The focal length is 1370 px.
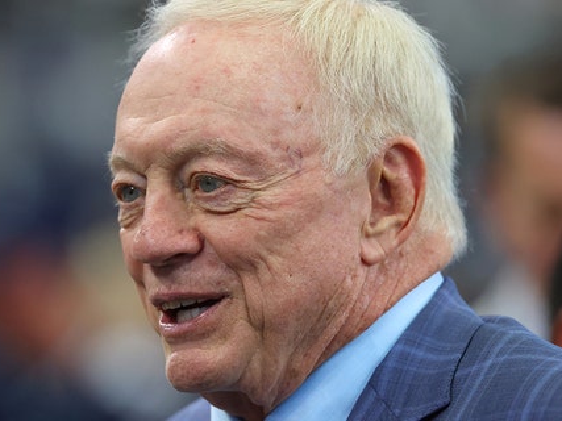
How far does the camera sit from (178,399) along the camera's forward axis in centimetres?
716

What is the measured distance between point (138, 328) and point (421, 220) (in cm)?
479

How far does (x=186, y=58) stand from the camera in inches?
112

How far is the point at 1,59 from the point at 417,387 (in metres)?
6.51

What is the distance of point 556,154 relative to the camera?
576 centimetres

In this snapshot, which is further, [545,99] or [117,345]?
[117,345]

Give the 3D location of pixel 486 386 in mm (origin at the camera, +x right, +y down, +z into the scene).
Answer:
(385, 330, 2569)

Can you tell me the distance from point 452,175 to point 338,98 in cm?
43

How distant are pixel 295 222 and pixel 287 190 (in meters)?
0.07

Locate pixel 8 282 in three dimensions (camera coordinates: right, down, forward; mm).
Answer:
(-1543, 406, 7797)

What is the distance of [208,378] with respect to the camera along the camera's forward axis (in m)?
2.75

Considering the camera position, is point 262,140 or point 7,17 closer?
point 262,140

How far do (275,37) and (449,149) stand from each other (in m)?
0.50

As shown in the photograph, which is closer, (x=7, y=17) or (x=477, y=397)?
(x=477, y=397)

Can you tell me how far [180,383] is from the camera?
2773 mm

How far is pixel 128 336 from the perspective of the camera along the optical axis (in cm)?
755

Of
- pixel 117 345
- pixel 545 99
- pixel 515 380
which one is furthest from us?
pixel 117 345

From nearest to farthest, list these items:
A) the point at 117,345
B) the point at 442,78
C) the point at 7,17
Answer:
the point at 442,78 < the point at 117,345 < the point at 7,17

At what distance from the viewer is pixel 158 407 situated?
7.11m

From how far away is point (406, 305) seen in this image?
288 cm

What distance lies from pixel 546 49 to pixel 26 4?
3.54 m

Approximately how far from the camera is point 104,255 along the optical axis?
7852 millimetres

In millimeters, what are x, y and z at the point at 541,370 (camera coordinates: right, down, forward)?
(478, 294, 2513)
